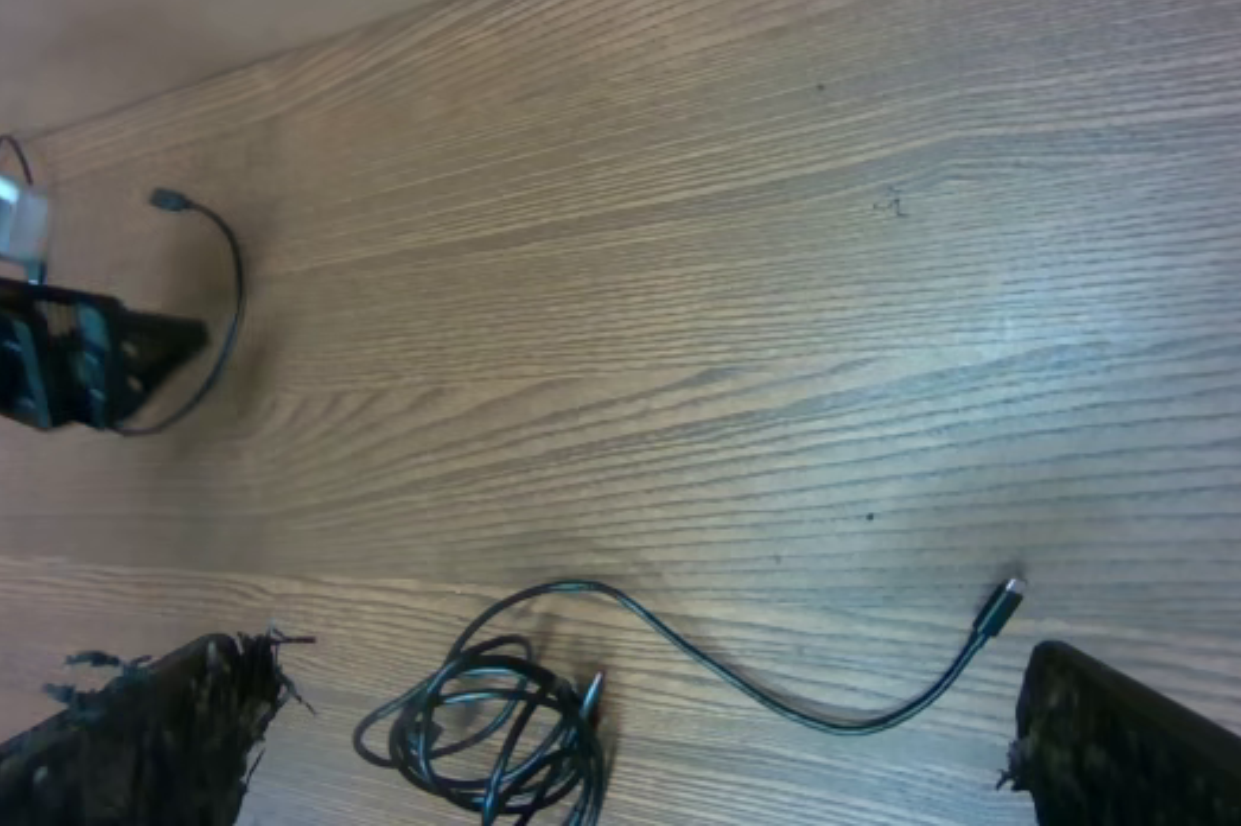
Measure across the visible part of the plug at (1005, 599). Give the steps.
True size: about 3.0 cm
Edges: (979, 635), (1020, 580)
Size in pixels = sqrt((1020 - 979)^2 + (635 - 580)^2) = 69 px
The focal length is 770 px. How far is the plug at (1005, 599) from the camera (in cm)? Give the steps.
Distance = focal length * true size / size in pixels = 770 * 3.0 / 69 = 33.5 cm
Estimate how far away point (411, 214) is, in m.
0.498
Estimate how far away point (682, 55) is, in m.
0.426
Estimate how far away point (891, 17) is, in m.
0.380
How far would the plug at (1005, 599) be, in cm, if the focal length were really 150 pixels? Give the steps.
Distance = focal length * true size / size in pixels = 150 * 3.0 / 69 = 6.5 cm
